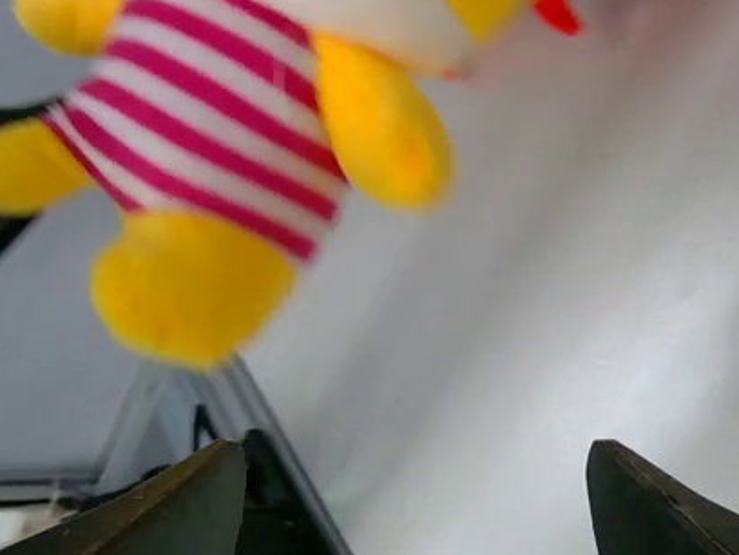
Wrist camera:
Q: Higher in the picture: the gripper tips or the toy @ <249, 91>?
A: The toy @ <249, 91>.
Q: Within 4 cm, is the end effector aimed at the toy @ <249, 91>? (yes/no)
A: No.
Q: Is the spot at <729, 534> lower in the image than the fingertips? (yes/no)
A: Yes.
